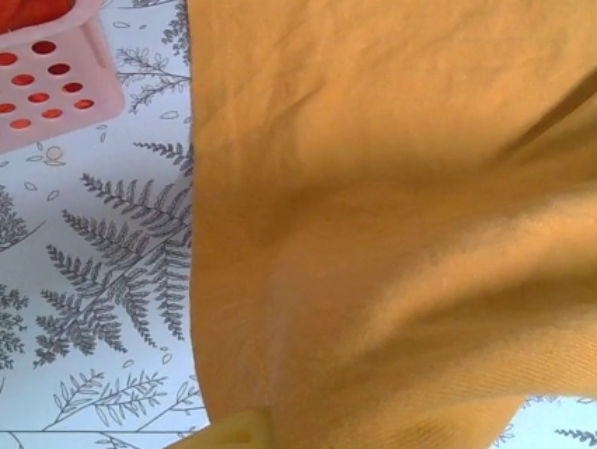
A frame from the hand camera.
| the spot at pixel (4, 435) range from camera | 223 millimetres |
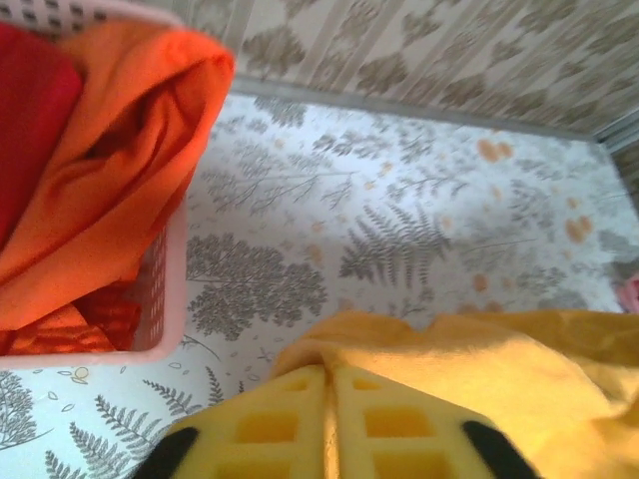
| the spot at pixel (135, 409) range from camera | 262 millimetres |
